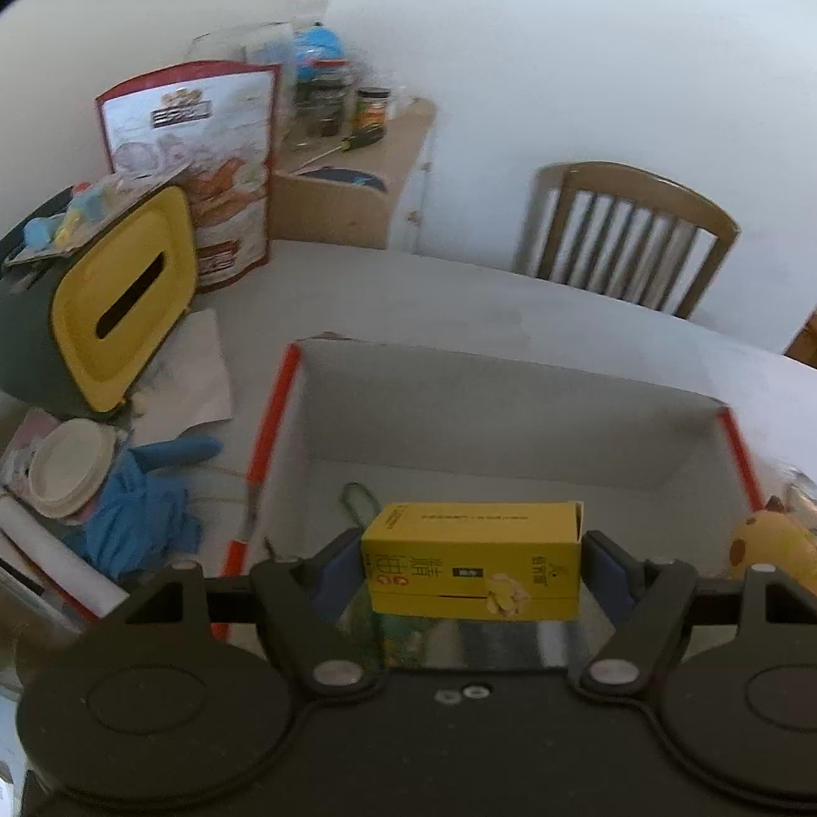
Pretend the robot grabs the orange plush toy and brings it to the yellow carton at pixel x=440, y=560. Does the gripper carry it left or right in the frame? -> Left
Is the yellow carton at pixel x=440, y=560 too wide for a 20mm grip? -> Yes
